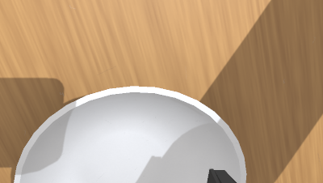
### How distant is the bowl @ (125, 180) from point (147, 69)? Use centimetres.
7 centimetres

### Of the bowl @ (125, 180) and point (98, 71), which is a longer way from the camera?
the bowl @ (125, 180)

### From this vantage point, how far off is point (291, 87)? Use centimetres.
19 centimetres

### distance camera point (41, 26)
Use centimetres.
14 centimetres

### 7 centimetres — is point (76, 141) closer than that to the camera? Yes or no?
no

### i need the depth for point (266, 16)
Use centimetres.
17 centimetres

